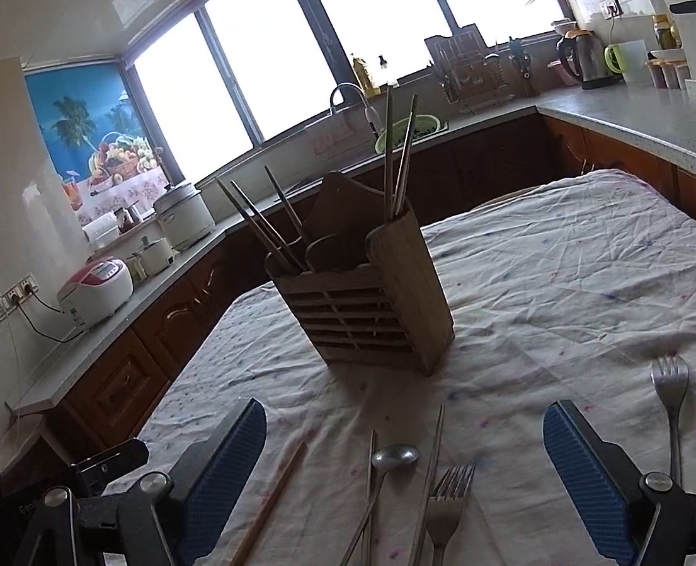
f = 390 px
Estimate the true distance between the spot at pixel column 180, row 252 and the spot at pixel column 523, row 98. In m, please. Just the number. 1.753
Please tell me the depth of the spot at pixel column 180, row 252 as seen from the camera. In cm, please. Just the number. 179.4
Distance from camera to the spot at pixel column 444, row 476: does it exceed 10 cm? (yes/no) yes
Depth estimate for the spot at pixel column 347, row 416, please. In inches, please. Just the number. 13.1
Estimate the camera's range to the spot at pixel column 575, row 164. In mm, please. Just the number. 968
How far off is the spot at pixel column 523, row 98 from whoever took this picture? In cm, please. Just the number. 144.6
